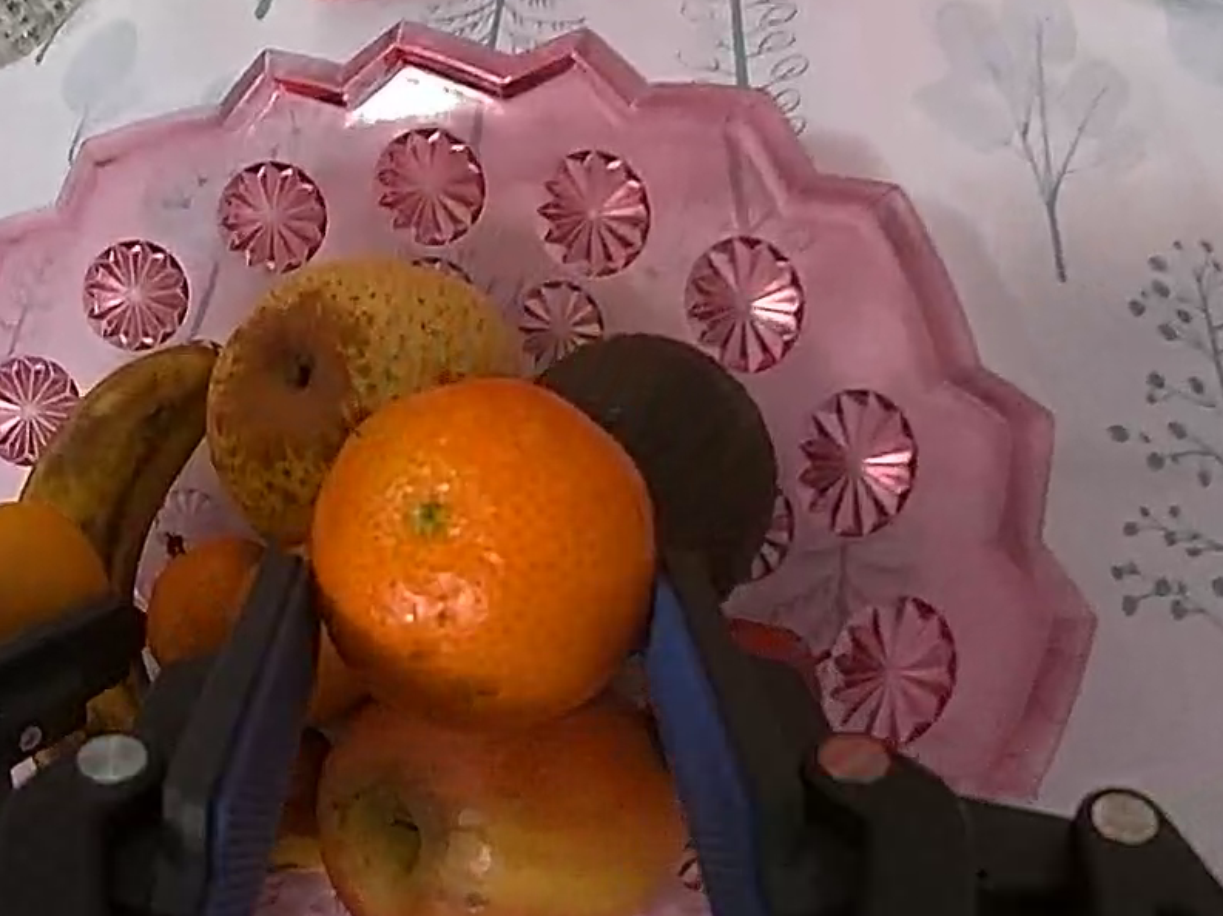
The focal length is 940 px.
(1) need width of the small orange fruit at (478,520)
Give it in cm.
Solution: The physical width of the small orange fruit at (478,520) comes out to 4.3 cm.
